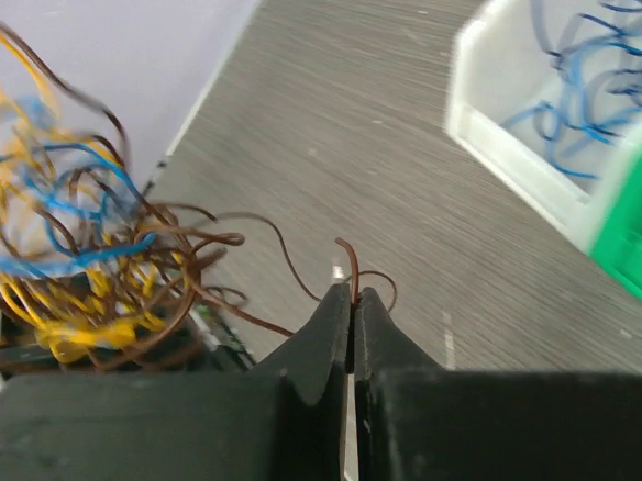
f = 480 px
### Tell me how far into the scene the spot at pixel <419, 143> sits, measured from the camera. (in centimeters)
35.1 cm

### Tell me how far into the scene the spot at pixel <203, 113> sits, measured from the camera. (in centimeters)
57.0 cm

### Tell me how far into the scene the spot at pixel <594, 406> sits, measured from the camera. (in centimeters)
3.1 cm

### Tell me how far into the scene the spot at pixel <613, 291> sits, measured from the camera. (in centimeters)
23.7 cm

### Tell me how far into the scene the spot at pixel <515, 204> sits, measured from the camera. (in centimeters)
28.7 cm

